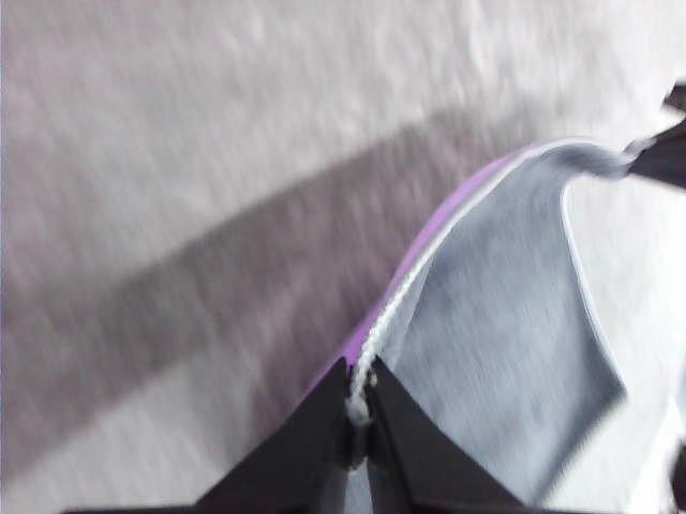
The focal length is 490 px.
- the cloth at (492, 354)-the surface at (237, 235) closer to camera: The surface at (237, 235)
- depth to the surface at (221, 285): 15 centimetres
- the surface at (18, 151) depth (from camera): 11 centimetres
- the surface at (237, 235) distance from the cloth at (492, 354): 15 centimetres
- distance camera to the surface at (563, 78): 32 centimetres
- distance between the surface at (563, 78) and the surface at (18, 151): 31 centimetres
